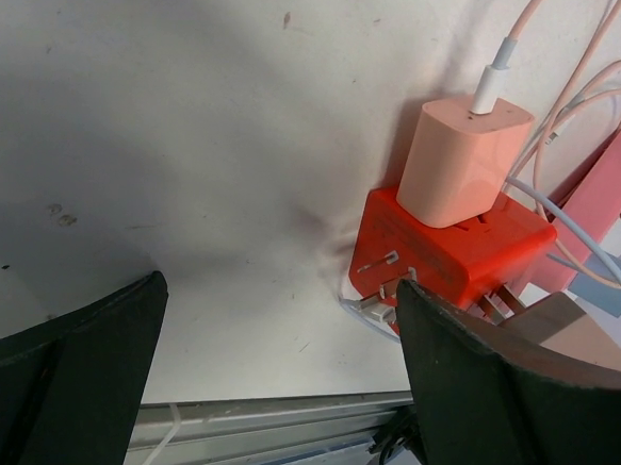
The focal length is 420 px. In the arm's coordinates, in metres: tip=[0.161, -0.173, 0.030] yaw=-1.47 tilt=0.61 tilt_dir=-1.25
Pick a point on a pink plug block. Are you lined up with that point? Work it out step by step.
Pink plug block: at (597, 203)
Where the gripper would land, going straight down: (246, 245)
Gap right in the picture: about 0.250 m
Gap up in the picture: about -0.064 m, ignoring height (the point only appears above the landing spot because of the viewpoint)
Picture right, in the arm's axes = (cos(yaw), sin(yaw)) = (cos(-1.47), sin(-1.47)) = (0.101, -0.995)
Picture up, in the arm's axes = (-sin(yaw), cos(yaw)) = (0.995, 0.101)
Move = gap right * picture right + gap up * picture up = 0.250 * (0.101, -0.995) + (-0.064) * (0.995, 0.101) = (-0.038, -0.255) m
Goal = tip + move = (0.161, -0.173) + (-0.038, -0.255) = (0.123, -0.428) m
Length of the move = sqrt((-0.038)^2 + (-0.255)^2) = 0.258 m
Lined up (within 0.02 m)? 0.258 >= 0.02, so no
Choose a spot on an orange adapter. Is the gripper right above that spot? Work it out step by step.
Orange adapter: at (463, 260)
Where the gripper would land, going straight down: (246, 245)
Gap right in the picture: about 0.058 m
Gap up in the picture: about 0.007 m, ignoring height (the point only appears below the landing spot because of the viewpoint)
Picture right, in the arm's axes = (cos(yaw), sin(yaw)) = (cos(-1.47), sin(-1.47)) = (0.101, -0.995)
Picture up, in the arm's axes = (-sin(yaw), cos(yaw)) = (0.995, 0.101)
Move = gap right * picture right + gap up * picture up = 0.058 * (0.101, -0.995) + 0.007 * (0.995, 0.101) = (0.013, -0.057) m
Goal = tip + move = (0.161, -0.173) + (0.013, -0.057) = (0.174, -0.230) m
Length of the move = sqrt(0.013^2 + (-0.057)^2) = 0.058 m
Lined up (within 0.02 m)? 0.058 >= 0.02, so no
